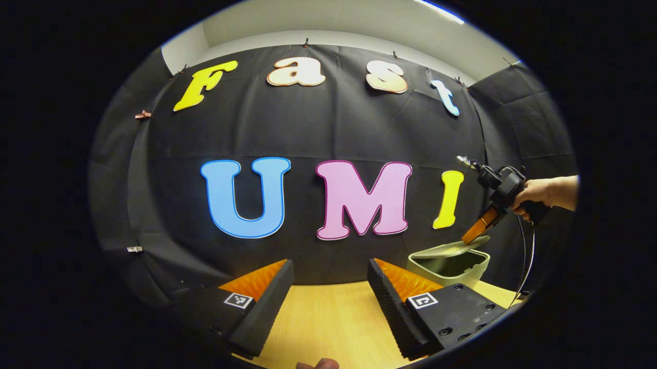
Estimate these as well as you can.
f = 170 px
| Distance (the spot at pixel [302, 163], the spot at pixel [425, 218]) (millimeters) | 543 |
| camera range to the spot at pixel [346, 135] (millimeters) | 546 |
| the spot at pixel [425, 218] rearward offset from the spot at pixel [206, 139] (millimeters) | 126 |
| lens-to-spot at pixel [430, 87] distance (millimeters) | 596 |
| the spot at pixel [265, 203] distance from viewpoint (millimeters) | 497 |
